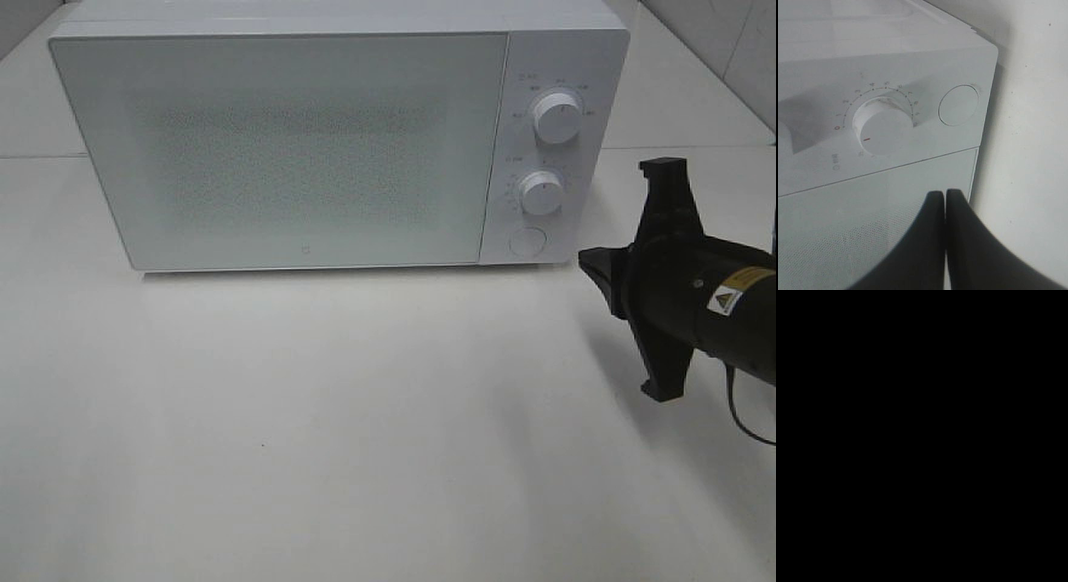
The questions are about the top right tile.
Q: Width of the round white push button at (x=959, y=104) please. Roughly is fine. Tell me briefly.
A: 35 mm
